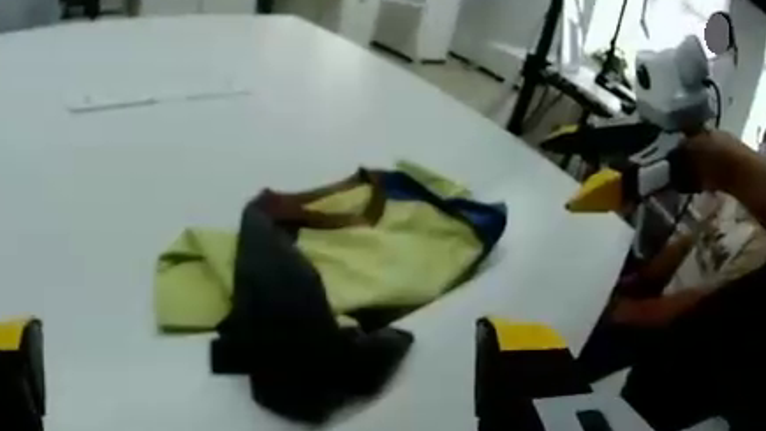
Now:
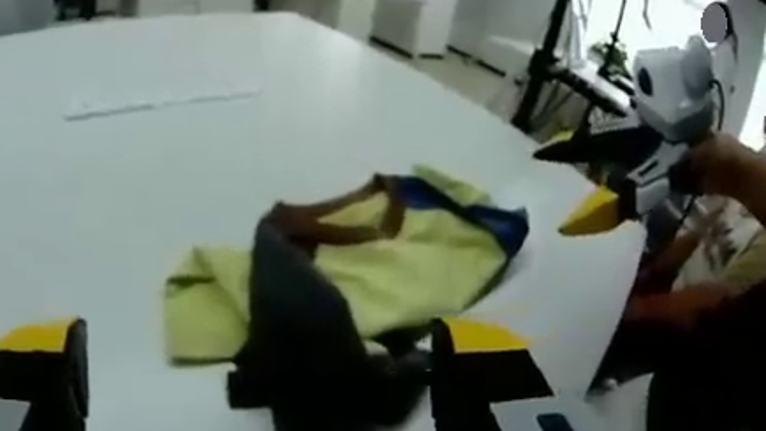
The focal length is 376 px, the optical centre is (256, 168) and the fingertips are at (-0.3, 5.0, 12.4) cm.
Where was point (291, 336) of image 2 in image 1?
[269, 311]
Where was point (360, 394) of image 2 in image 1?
[334, 366]
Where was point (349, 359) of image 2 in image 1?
[321, 329]
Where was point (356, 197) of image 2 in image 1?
[341, 188]
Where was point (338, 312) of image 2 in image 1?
[314, 289]
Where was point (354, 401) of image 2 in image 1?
[329, 373]
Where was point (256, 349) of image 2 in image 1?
[237, 321]
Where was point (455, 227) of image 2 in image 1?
[434, 218]
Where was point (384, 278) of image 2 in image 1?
[362, 261]
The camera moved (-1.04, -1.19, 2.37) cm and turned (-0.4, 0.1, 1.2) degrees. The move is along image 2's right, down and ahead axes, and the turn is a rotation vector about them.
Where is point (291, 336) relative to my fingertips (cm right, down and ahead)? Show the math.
Match in image 1: (269, 311)
Lens distortion: too large to triangulate
Depth by eye ≈ 19.8 cm
Right of the camera ≈ 2.0 cm
Down from the camera ≈ 9.6 cm
Offset = (right, down, depth) − fingertips = (2.0, 9.6, 19.8) − (-0.3, 5.0, 12.4) = (2.3, 4.6, 7.4) cm
Would closing now pinch that exact spot? no
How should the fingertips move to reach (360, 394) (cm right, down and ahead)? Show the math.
Match in image 1: (334, 366)
Lens distortion: too large to triangulate
Depth by eye ≈ 17.1 cm
Right of the camera ≈ 5.6 cm
Down from the camera ≈ 12.3 cm
Offset = (right, down, depth) − fingertips = (5.6, 12.3, 17.1) − (-0.3, 5.0, 12.4) = (5.9, 7.3, 4.7) cm
Would closing now pinch that exact spot? no
